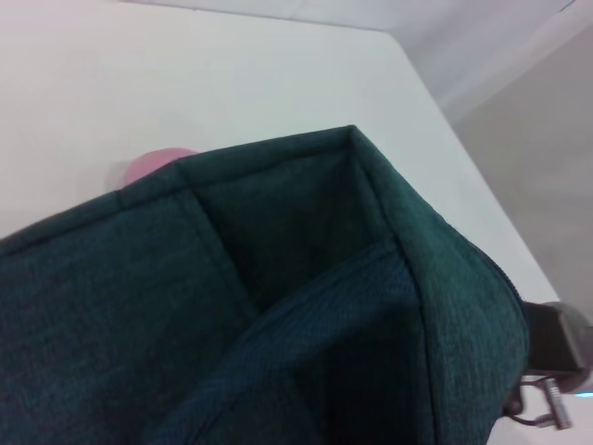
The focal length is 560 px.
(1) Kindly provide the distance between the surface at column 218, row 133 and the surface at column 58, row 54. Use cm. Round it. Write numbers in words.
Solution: Twelve centimetres
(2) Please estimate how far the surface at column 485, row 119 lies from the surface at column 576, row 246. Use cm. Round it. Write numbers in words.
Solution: Thirty-four centimetres
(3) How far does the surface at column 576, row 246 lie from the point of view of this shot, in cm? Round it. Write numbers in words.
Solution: One hundred twenty-one centimetres
